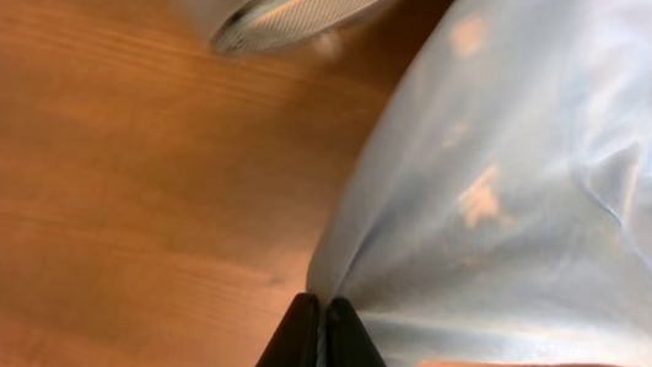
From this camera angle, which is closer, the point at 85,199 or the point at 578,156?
the point at 578,156

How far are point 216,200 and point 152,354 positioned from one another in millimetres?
168

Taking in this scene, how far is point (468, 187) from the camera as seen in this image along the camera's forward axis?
0.930 feet

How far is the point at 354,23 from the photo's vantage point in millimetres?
260

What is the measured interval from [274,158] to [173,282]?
143 millimetres

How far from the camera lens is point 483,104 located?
26.7 cm

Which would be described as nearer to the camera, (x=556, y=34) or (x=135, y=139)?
(x=556, y=34)

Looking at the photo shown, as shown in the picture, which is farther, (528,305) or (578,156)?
(528,305)

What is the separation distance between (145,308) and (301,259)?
5.96 inches

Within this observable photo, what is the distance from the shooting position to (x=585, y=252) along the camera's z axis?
11.21 inches

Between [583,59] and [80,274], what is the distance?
1.389 feet

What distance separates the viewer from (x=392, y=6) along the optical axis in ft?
0.83

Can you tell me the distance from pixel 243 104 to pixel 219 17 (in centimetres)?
12.3

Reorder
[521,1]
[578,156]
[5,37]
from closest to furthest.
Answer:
1. [521,1]
2. [578,156]
3. [5,37]

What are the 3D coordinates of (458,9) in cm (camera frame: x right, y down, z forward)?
(8.4, -11.1, 25.0)

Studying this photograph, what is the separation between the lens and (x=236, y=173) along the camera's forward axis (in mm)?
301

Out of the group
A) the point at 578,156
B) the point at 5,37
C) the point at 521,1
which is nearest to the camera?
the point at 521,1

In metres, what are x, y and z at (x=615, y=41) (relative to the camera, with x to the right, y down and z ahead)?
(0.181, -0.089, 0.244)

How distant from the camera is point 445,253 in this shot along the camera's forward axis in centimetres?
30.0

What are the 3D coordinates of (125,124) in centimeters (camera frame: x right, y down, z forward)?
(-15.3, -4.5, 30.3)

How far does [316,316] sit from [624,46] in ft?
0.89

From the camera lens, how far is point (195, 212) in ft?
1.04

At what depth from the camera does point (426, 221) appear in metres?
0.29
